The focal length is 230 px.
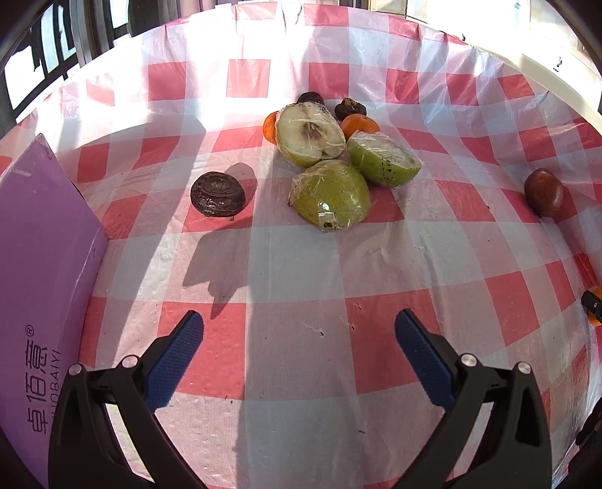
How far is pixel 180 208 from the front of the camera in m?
0.170

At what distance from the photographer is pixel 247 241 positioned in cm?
15.0

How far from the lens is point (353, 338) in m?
0.113

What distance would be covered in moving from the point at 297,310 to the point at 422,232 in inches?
4.21

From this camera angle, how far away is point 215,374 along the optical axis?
102mm

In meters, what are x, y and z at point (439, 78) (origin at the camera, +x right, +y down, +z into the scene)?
(0.204, -0.249, 0.224)

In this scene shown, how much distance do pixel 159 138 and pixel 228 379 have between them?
28.8cm

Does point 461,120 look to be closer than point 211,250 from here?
No

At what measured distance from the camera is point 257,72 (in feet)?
0.730

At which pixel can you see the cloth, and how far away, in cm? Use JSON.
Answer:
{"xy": [301, 271], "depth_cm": 13.7}

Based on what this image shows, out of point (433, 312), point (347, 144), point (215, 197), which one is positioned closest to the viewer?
point (433, 312)

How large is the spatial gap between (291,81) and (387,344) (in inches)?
11.69

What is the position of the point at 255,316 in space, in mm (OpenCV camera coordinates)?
(-24, 38, 121)

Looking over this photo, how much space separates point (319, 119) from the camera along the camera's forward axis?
17.7 centimetres

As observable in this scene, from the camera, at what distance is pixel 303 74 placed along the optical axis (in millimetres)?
234

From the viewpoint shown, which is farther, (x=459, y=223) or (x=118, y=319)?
(x=459, y=223)

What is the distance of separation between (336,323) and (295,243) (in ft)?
0.187

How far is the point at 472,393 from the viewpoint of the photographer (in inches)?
1.78
